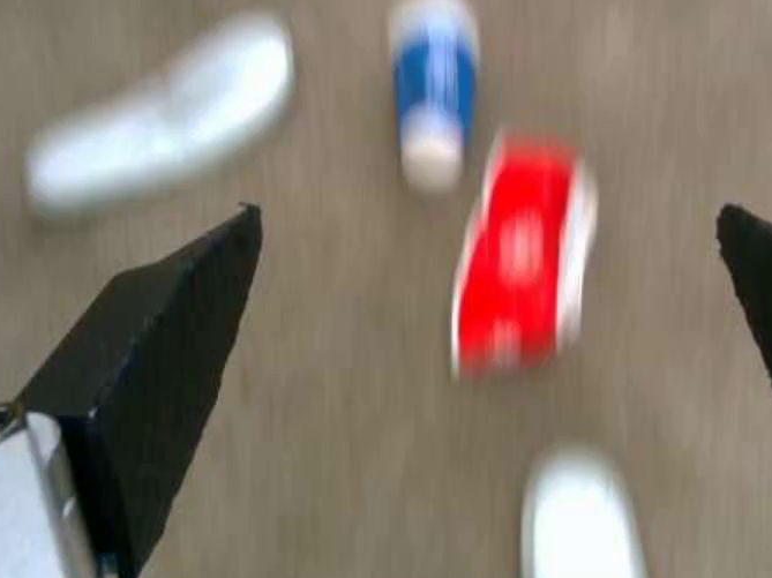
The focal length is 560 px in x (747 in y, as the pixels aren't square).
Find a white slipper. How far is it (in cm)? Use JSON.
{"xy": [579, 539], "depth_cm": 39.5}
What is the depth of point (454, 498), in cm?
43.5
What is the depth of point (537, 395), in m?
0.466
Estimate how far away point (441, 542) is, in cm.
42.2
